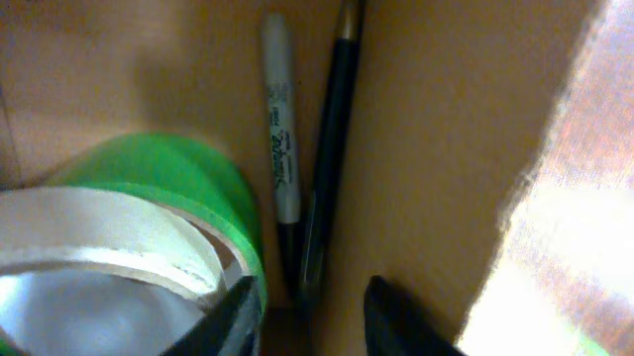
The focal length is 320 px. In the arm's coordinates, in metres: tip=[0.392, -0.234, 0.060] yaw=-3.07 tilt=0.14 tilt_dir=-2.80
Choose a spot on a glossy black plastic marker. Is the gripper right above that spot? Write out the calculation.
Glossy black plastic marker: at (335, 115)
Where the gripper would land: (297, 197)
Offset right in the picture ≈ 0.017 m
Offset up in the picture ≈ 0.039 m
Picture right, in the arm's axes = (cos(yaw), sin(yaw)) = (cos(-3.07), sin(-3.07)) = (-0.997, -0.072)
Picture up, in the arm's axes = (-sin(yaw), cos(yaw)) = (0.072, -0.997)
Move = offset right * picture right + offset up * picture up = 0.017 * (-0.997, -0.072) + 0.039 * (0.072, -0.997) = (-0.014, -0.040) m
Goal = tip + move = (0.392, -0.234) + (-0.014, -0.040) = (0.378, -0.274) m
Distance to move = sqrt((-0.014)^2 + (-0.040)^2) = 0.042 m
Lined up (within 0.02 m)? 0.042 >= 0.02, so no
